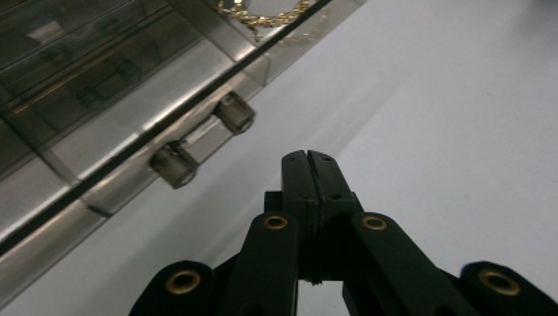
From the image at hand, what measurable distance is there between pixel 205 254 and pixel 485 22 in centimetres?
29.3

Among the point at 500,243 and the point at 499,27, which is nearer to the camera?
the point at 500,243

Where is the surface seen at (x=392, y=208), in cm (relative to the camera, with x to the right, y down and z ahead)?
(7.0, 3.1, 18.0)

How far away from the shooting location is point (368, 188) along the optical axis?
0.183 metres

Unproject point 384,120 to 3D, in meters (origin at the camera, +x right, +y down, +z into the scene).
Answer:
(0.073, -0.026, 0.202)

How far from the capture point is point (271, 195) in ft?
0.294

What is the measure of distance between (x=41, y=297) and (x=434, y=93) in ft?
0.881

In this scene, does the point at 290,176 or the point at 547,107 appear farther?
the point at 547,107

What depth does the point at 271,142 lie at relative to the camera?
0.186m

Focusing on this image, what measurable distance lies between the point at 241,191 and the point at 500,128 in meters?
0.193

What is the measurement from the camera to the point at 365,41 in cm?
22.7

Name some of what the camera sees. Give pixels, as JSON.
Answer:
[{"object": "gold chain", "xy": [264, 11]}]

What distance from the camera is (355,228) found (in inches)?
2.81

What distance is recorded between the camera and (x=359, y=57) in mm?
220

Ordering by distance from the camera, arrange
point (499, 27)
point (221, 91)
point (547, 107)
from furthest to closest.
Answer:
point (499, 27)
point (547, 107)
point (221, 91)

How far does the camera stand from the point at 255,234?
69 mm

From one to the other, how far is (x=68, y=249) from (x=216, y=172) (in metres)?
0.083

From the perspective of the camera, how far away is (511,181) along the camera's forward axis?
197 millimetres
